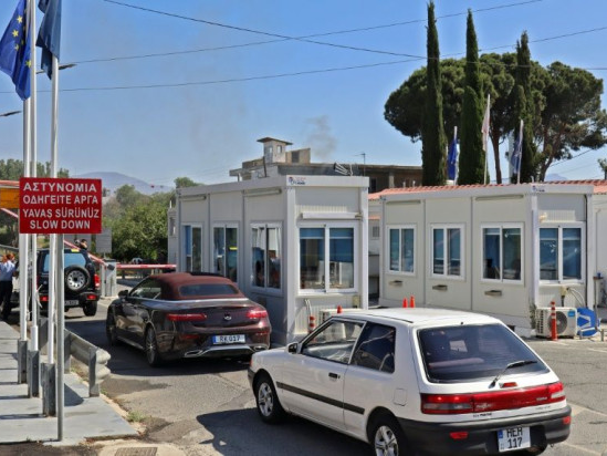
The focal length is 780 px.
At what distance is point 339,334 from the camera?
812 centimetres

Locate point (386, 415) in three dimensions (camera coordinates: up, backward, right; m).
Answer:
(-1.65, -6.93, 0.73)

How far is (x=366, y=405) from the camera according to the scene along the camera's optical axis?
282 inches

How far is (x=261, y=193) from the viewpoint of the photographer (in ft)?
50.6

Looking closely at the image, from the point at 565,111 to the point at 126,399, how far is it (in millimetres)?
44665

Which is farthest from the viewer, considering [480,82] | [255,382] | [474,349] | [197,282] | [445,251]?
[480,82]

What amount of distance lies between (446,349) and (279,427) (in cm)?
264

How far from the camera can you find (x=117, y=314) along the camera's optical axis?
14.5 meters

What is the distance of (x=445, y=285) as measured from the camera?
19404 millimetres

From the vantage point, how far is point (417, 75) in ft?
162

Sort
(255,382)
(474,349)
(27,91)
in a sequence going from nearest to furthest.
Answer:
(474,349) → (255,382) → (27,91)

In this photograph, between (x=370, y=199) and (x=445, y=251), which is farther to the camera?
(x=370, y=199)

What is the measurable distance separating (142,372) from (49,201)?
493 centimetres

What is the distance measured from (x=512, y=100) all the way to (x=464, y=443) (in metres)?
42.8

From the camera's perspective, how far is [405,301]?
53.7ft

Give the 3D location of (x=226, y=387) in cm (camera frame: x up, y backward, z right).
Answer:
(-227, -1110, -110)

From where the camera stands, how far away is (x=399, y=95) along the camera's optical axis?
1978 inches

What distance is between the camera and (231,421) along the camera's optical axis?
30.1 ft

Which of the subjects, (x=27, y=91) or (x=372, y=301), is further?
(x=372, y=301)

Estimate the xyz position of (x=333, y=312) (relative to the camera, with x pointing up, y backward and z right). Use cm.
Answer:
(-155, -1437, 55)

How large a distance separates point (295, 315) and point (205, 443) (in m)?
6.31

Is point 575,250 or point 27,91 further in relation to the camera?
point 575,250

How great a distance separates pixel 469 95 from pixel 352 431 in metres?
33.4
